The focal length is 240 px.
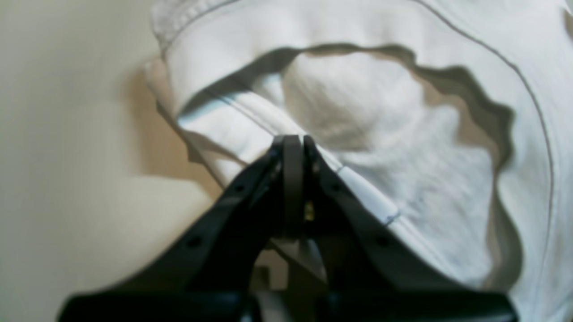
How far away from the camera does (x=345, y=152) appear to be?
0.125 meters

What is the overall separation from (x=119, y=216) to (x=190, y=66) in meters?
0.079

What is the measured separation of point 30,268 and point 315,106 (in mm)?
155

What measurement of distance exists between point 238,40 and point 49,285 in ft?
0.477

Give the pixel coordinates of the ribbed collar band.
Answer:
(366, 192)

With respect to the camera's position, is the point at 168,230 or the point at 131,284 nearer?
the point at 131,284

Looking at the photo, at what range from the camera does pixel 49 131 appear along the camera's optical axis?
116 mm

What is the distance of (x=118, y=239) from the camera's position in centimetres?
11.6

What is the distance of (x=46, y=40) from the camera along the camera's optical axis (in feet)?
0.392

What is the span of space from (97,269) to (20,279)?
0.034 meters

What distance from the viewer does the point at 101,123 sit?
120mm

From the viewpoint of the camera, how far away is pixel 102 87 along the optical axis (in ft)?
0.397

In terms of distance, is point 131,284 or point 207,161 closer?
point 131,284

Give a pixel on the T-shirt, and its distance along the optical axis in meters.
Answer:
(385, 112), 0.130 meters

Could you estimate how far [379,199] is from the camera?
4.70 inches

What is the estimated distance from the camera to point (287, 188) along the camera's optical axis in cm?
9.9

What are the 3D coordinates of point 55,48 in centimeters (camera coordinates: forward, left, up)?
(12.0, 11.8, 5.8)

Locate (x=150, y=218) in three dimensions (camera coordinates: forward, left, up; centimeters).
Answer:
(11.8, 6.9, -2.7)
